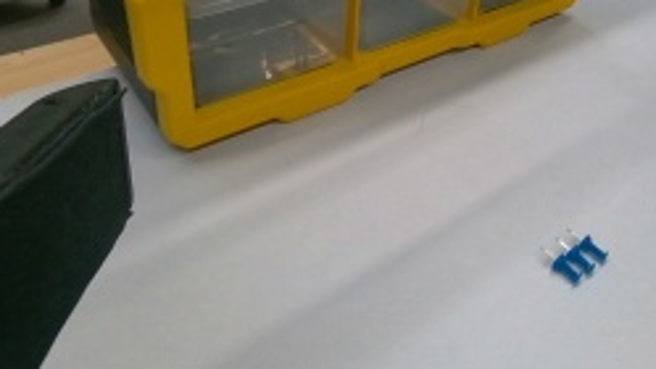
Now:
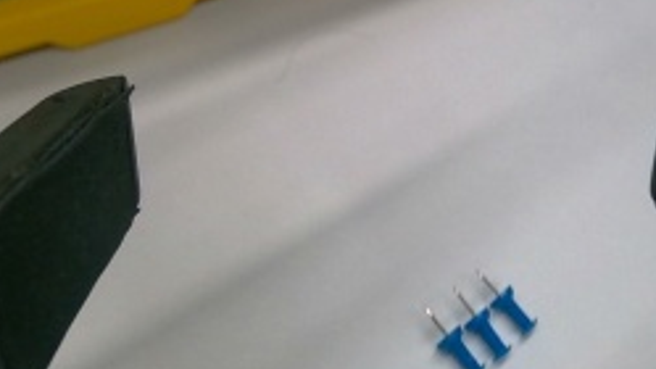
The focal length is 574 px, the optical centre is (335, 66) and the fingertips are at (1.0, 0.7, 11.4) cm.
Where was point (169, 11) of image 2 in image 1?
[341, 97]
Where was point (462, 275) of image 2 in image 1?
[558, 232]
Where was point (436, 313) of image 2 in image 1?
[548, 251]
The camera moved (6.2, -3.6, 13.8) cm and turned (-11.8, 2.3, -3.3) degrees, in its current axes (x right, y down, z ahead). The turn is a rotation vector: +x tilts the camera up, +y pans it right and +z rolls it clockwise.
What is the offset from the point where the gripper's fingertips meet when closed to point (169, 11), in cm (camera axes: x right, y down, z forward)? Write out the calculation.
In image 1: (341, 97)
Lens distortion: small
Corrected for the turn = (341, 97) rotated by (11.8, -2.3, 3.3) degrees = (319, -22)
Disparity in x = 319 − 169 = 150 px
Pixels from centre = 319 − 335 = -16 px
Depth = (focal length × move right − pixels from centre × move ahead) ÷ disparity = (574 × 6.2 − (-16) × 13.8) ÷ 150 = (3558.8 − (-220.8)) ÷ 150 = 3779.6 ÷ 150 = 25.2 cm
Right of the camera = (x − centre x) × depth ÷ focal length = (169 − 335) × 25.2 ÷ 574 = -7.3 cm
Down from the camera = (y − centre y) × depth ÷ focal length = (11 − 66) × 25.2 ÷ 574 = -2.4 cm
Offset = (right, down, depth) − fingertips = (-7.3, -2.4, 25.2) − (1.0, 0.7, 11.4) = (-8.3, -3.1, 13.8) cm
Would the fingertips close on that exact spot? no
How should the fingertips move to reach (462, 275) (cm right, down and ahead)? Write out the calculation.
In image 1: (558, 232)
Lens distortion: small
Corrected for the turn = (558, 232) rotated by (11.8, -2.3, 3.3) degrees = (518, 119)
Disparity in y = 119 − 275 = -156 px
Pixels from centre = 119 − 66 = 53 px
Depth = (focal length × move down − pixels from centre × move ahead) ÷ disparity = (574 × (-3.6) − 53 × 13.8) ÷ (-156) = (-2066.4 − 731.4) ÷ (-156) = -2797.8 ÷ (-156) = 17.9 cm
Right of the camera = (x − centre x) × depth ÷ focal length = (462 − 335) × 17.9 ÷ 574 = 4.0 cm
Down from the camera = (y − centre y) × depth ÷ focal length = (275 − 66) × 17.9 ÷ 574 = 6.5 cm
Offset = (right, down, depth) − fingertips = (4.0, 6.5, 17.9) − (1.0, 0.7, 11.4) = (3.0, 5.8, 6.5) cm
Would the fingertips close on that exact spot? no
